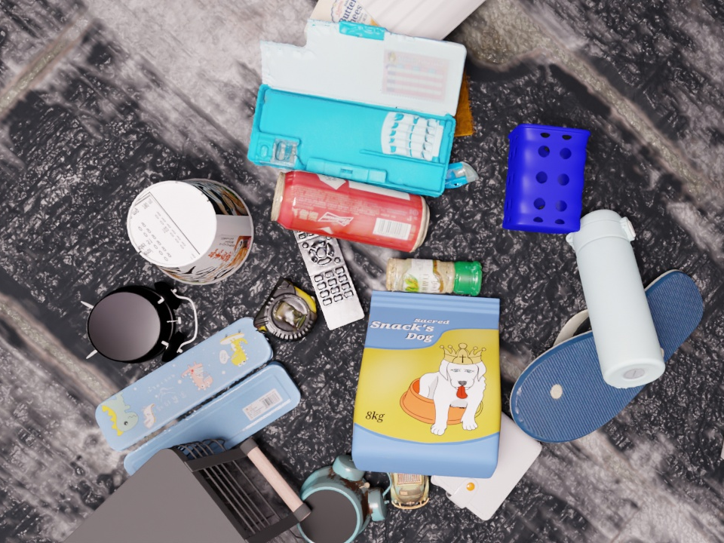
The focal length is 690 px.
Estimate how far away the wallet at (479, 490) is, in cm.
82.2
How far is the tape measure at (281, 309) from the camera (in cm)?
79.2
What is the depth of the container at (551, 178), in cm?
80.6
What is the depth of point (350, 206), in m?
0.74
